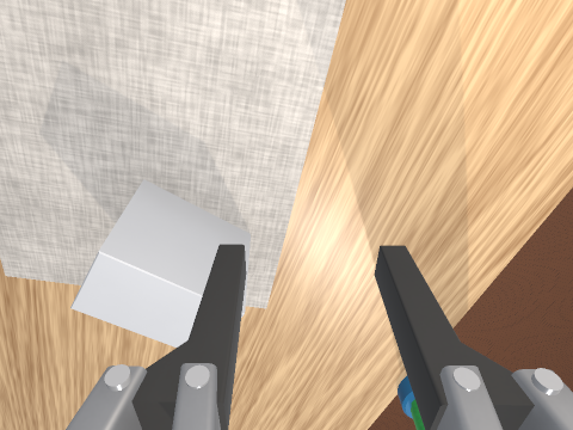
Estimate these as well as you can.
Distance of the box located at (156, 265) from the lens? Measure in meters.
0.221 m.
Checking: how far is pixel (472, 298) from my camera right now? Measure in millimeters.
367 mm.
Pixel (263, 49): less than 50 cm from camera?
Yes.
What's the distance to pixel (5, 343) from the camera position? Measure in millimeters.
381 mm.
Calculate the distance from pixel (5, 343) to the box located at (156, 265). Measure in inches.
11.7 in.
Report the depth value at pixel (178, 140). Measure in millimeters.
262 mm.
